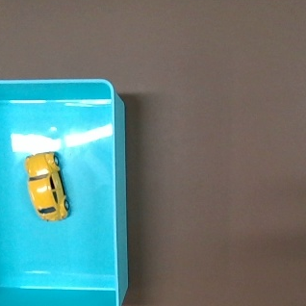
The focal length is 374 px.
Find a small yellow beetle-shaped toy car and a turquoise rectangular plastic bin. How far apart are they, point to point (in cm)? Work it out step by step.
Small yellow beetle-shaped toy car: pixel (46, 186), depth ≈ 54.7 cm
Turquoise rectangular plastic bin: pixel (119, 195), depth ≈ 52.6 cm
Gap in the image plane ≈ 11.3 cm
Depth gap = 54.7 − 52.6 = 2.1 cm
Straight-line distance = √(gap in the image plane² + depth gap²) = √(11.3² + 2.1²) = 11.5 cm
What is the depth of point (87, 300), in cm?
55.8
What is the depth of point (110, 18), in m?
0.54
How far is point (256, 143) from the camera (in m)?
0.56
